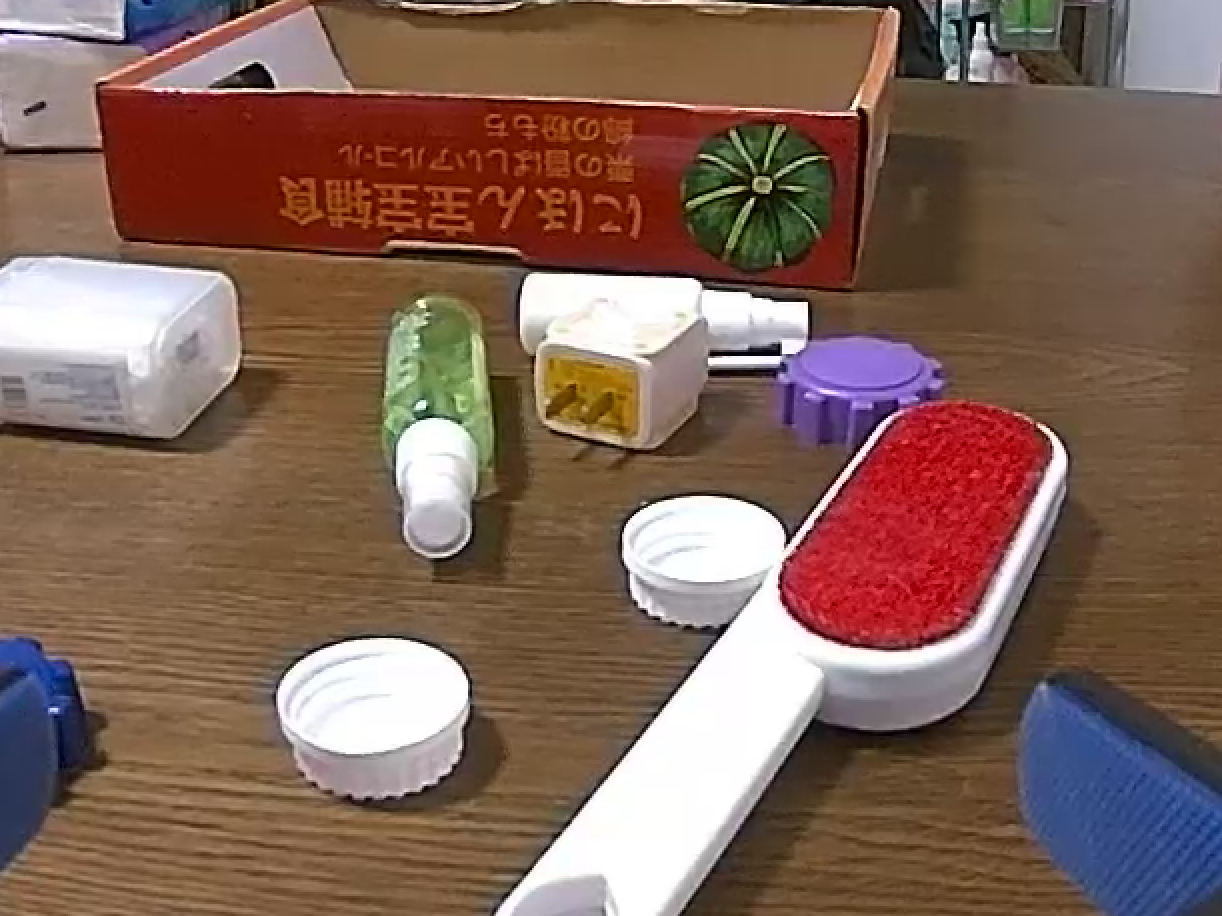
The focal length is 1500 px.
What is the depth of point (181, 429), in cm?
46.6
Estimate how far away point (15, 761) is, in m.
0.118
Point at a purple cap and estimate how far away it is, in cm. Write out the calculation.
Position in the image: (843, 389)
Edges: (777, 391), (943, 391)
Size in pixels = 943 − 777 = 166 px
True size ≈ 5.2 cm
Depth = focal length × true size ÷ size in pixels = 1500 × 5.2 ÷ 166 = 47.0 cm
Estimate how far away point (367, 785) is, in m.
0.302
